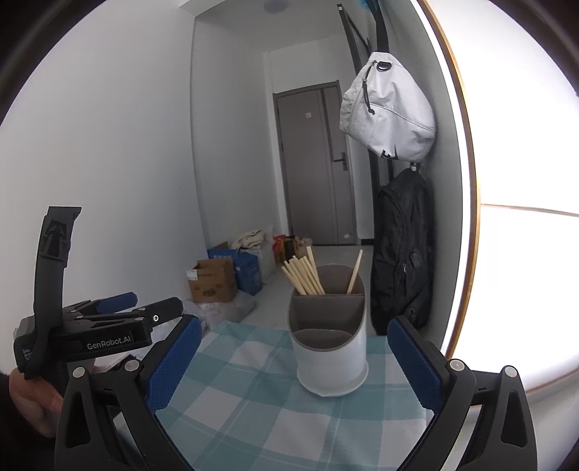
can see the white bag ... Yes.
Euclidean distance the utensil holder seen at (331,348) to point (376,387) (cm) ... 11.1
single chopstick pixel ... (355,272)
